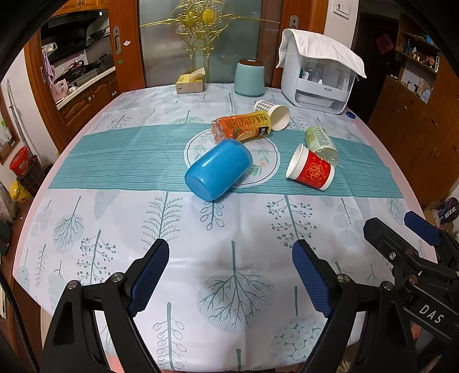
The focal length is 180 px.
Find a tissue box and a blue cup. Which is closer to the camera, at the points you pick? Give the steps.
Tissue box: at (184, 86), depth ~ 54.4 cm
Blue cup: at (217, 170), depth ~ 25.7 cm
Depths: 25.7 < 54.4
Closer to the camera: blue cup
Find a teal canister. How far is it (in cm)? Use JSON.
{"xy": [249, 77], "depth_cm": 50.3}
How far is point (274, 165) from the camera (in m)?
0.345
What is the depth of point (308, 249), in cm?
9.5
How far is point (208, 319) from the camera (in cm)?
17.7
